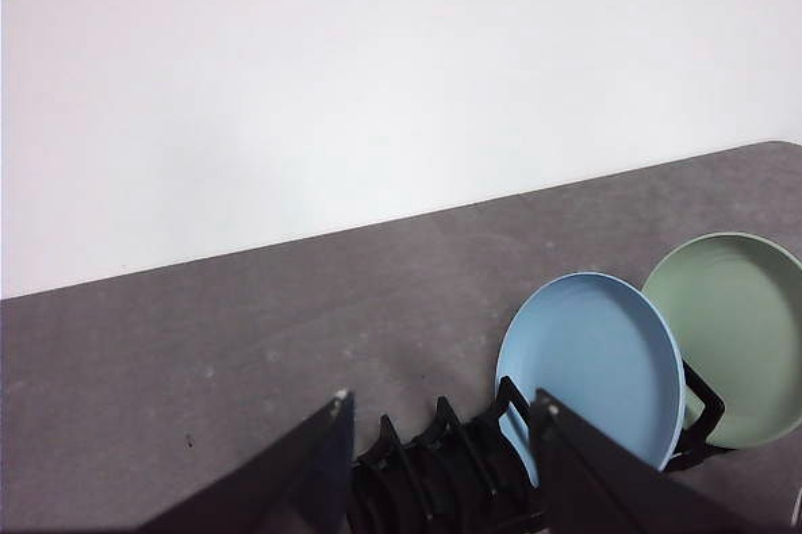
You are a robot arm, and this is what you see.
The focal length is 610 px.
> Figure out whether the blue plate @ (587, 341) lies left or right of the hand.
right
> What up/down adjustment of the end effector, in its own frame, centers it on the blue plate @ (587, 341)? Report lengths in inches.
down 6.6
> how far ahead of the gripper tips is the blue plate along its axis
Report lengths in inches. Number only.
15.1
